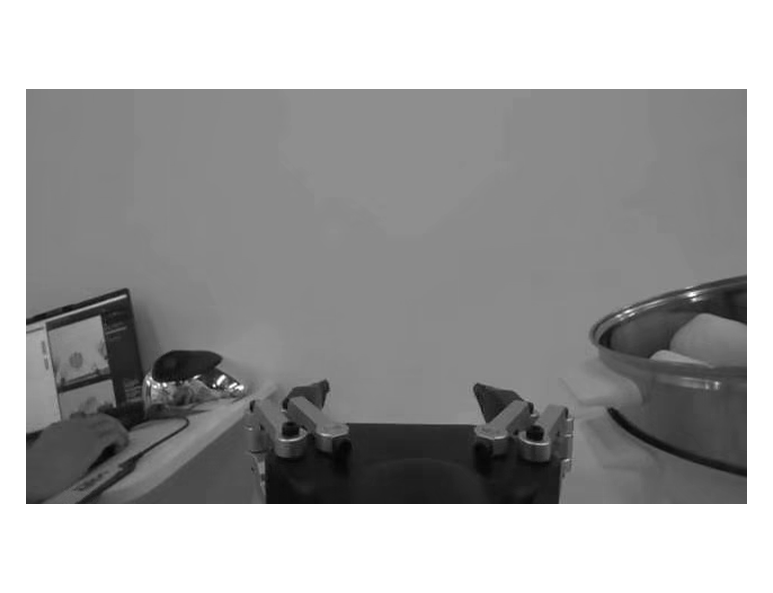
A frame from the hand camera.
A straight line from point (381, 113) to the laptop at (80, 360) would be 738 millimetres long.
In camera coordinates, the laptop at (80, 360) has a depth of 717 millimetres.
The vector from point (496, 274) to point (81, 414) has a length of 820 millimetres.
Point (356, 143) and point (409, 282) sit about 260 millimetres from each other.
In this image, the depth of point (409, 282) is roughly 650 millimetres.
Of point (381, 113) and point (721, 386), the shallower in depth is point (721, 386).
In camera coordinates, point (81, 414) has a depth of 708 millimetres.
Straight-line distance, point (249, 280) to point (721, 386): 660 millimetres.
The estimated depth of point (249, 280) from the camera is 690 millimetres.
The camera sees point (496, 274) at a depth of 630 millimetres.
